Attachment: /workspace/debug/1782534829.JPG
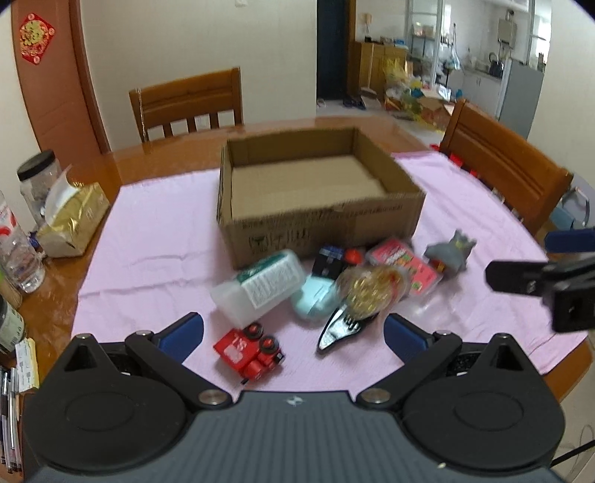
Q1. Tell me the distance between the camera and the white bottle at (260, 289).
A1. 0.247 m

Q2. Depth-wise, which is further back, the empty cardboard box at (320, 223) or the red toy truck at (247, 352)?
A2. the empty cardboard box

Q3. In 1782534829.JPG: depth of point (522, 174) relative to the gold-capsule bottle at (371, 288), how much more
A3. 0.185 m

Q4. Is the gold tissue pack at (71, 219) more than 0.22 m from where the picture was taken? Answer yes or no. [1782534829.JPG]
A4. yes

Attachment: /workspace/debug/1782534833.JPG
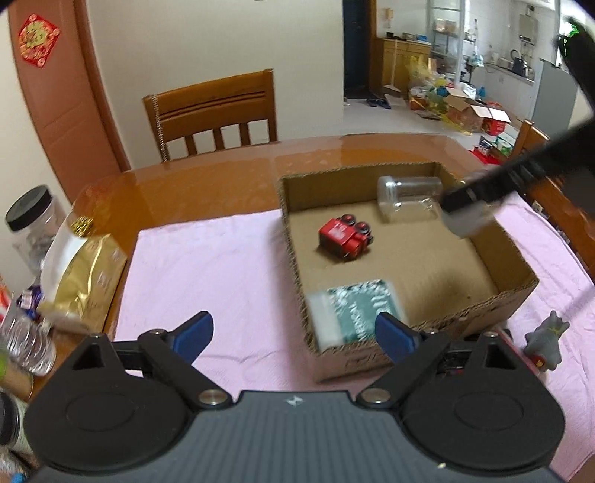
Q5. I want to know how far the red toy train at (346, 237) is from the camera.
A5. 0.314 m

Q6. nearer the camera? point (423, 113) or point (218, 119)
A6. point (218, 119)

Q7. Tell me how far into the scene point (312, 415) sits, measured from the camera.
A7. 0.054 m

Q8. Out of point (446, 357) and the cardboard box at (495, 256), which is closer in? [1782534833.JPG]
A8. point (446, 357)

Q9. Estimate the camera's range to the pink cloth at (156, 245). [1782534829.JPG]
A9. 0.366 m

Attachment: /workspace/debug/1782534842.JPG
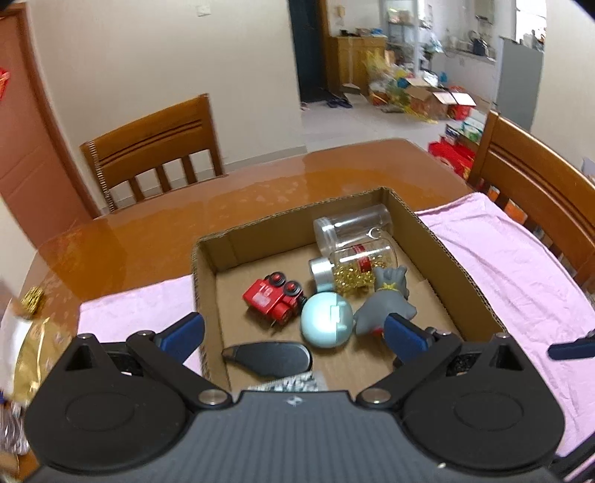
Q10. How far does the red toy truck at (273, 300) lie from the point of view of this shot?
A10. 0.276 m

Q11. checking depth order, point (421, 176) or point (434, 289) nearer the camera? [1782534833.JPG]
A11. point (434, 289)

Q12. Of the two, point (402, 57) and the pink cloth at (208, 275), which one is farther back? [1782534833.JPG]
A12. point (402, 57)

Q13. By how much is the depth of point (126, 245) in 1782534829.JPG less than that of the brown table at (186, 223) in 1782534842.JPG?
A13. 0.084 m

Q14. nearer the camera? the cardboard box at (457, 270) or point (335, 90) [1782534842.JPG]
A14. the cardboard box at (457, 270)

